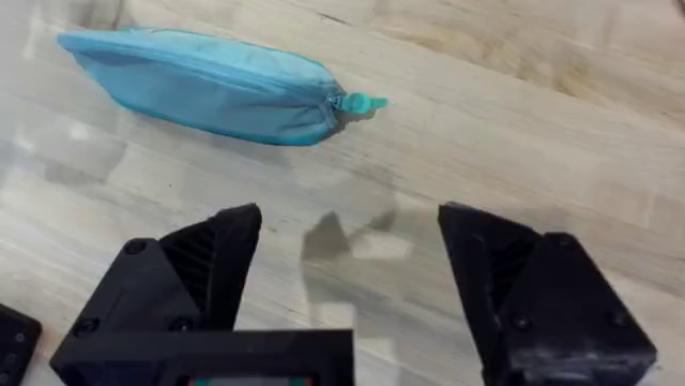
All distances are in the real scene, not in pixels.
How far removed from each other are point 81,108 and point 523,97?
432 millimetres

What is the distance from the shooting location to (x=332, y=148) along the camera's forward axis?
0.370m

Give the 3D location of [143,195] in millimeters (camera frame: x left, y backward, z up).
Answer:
(199, -382, -8)

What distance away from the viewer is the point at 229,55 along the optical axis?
299 millimetres

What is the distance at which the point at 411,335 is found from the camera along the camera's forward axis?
0.350m

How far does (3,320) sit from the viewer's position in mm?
373

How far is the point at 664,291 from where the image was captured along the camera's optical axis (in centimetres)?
33.4

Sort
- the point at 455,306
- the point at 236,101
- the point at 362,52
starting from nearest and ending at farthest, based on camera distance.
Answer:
the point at 236,101 → the point at 455,306 → the point at 362,52

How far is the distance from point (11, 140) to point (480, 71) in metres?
0.472

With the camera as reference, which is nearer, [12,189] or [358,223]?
[358,223]

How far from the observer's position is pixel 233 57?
0.978 feet

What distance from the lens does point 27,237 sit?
390 mm

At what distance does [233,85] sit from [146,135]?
0.477ft

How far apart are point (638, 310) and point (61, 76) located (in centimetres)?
58.9

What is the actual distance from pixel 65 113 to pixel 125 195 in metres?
0.109

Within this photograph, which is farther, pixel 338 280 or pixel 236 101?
pixel 338 280

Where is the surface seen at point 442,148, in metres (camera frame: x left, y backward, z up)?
(-0.088, -0.361, 0.036)

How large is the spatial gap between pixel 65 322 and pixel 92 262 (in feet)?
0.206

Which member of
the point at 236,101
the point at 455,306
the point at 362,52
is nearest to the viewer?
the point at 236,101

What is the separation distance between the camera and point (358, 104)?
0.350m

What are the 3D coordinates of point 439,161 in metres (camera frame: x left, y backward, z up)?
(-0.085, -0.360, 0.024)

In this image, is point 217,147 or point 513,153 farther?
point 217,147

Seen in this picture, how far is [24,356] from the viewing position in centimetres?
37.1
